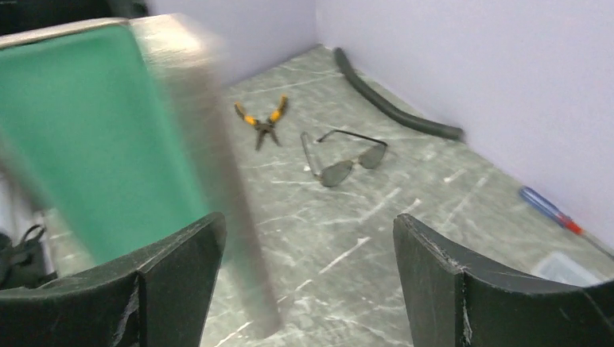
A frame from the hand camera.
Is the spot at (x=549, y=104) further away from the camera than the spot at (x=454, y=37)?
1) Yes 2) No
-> 2) No
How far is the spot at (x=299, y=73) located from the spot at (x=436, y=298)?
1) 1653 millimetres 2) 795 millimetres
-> 2) 795 millimetres
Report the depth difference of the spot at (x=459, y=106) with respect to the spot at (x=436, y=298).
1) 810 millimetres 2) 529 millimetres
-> 2) 529 millimetres
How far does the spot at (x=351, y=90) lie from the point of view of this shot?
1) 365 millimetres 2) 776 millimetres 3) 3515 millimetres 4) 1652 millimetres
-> 2) 776 millimetres
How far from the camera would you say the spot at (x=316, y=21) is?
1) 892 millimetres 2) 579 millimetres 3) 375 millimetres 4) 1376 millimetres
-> 1) 892 millimetres
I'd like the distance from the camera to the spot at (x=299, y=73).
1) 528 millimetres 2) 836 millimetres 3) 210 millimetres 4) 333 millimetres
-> 2) 836 millimetres
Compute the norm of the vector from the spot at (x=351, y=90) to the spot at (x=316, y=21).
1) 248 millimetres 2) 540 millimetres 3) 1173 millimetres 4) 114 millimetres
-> 1) 248 millimetres
